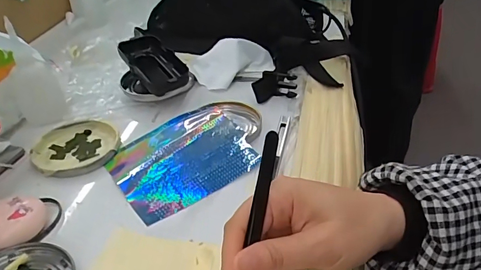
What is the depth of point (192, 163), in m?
0.373
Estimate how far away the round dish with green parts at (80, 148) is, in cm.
38.6
